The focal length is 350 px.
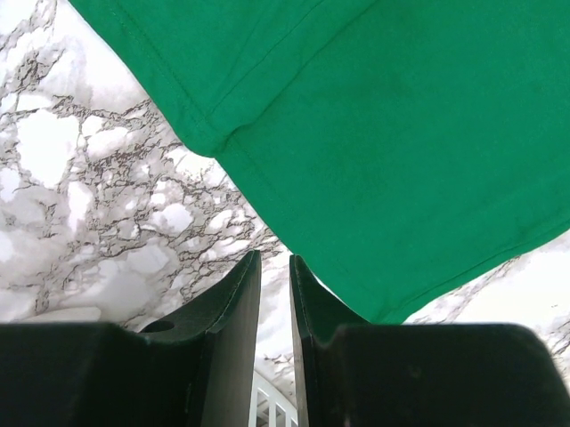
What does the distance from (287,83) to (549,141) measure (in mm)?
170

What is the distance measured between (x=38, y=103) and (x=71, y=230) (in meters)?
0.092

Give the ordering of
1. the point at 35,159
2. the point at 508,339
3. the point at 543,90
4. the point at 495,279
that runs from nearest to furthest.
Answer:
1. the point at 508,339
2. the point at 543,90
3. the point at 35,159
4. the point at 495,279

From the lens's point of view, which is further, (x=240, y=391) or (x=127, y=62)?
(x=127, y=62)

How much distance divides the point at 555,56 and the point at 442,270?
0.492ft

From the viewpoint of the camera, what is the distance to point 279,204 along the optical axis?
0.243 meters

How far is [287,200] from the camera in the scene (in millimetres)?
242

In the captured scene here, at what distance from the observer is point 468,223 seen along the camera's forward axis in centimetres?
24.1

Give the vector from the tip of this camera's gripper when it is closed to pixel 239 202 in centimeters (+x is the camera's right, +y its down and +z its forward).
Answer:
(-2.8, -3.0, 9.7)

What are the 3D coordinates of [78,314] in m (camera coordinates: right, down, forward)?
(-0.161, 0.075, 0.266)

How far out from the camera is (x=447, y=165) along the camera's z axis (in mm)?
226

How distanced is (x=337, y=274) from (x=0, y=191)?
0.834 feet

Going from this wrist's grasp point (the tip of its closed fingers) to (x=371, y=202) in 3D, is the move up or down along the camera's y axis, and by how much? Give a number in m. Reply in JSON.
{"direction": "up", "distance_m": 0.029}

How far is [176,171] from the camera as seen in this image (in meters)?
0.239

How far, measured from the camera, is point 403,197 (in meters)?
0.237

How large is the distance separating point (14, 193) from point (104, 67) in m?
0.120

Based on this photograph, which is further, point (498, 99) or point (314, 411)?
point (498, 99)

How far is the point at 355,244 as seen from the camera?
25.3 cm

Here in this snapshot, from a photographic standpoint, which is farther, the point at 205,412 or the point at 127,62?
the point at 127,62

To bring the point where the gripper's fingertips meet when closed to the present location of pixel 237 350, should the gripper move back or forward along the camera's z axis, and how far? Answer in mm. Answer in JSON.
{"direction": "back", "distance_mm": 59}

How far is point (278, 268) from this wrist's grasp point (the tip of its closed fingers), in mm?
118

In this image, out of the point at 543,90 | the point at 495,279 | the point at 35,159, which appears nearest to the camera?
the point at 543,90

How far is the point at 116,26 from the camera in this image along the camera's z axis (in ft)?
0.659

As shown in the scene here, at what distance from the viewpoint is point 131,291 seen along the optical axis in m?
0.281

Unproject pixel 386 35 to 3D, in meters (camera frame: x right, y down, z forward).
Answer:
(0.057, -0.105, 0.199)

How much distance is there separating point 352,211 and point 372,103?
72 mm

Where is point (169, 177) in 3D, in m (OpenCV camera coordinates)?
(-0.082, -0.028, 0.241)
